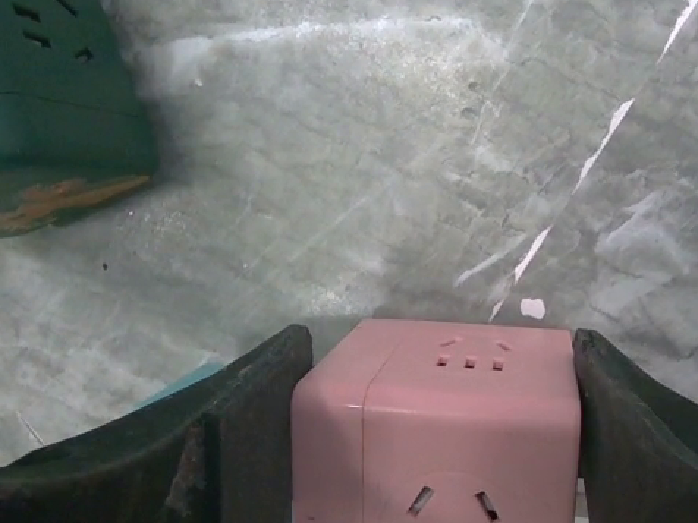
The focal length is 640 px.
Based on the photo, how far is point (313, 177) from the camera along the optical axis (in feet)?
0.610

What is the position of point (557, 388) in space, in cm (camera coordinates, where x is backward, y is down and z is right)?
(-12.4, 2.6, 4.2)

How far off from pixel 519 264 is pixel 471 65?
0.056 metres

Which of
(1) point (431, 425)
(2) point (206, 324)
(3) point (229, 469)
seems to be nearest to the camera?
(3) point (229, 469)

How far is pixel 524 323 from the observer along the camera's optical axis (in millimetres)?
174

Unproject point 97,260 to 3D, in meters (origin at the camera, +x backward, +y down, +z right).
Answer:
(-0.212, 0.000, -0.075)

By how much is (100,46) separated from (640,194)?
0.148 meters

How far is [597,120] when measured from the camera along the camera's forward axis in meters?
0.159

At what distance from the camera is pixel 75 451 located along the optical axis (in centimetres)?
8.4

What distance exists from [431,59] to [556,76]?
3.4 centimetres

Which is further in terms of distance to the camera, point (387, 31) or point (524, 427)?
point (387, 31)

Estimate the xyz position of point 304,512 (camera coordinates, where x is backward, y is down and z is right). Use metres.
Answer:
(-0.133, 0.051, -0.008)

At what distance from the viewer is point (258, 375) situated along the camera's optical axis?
115 mm

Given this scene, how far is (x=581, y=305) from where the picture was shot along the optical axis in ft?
0.552

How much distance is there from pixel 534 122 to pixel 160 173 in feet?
0.361

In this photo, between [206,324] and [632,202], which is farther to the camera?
[206,324]

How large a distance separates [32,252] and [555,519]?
6.97 inches

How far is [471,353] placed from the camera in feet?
0.481

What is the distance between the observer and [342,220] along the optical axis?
0.608 feet

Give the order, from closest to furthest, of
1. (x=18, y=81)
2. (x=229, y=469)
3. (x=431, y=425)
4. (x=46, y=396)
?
(x=229, y=469), (x=431, y=425), (x=18, y=81), (x=46, y=396)

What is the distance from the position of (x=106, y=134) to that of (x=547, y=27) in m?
0.115

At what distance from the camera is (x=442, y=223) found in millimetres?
177

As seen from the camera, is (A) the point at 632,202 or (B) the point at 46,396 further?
(B) the point at 46,396
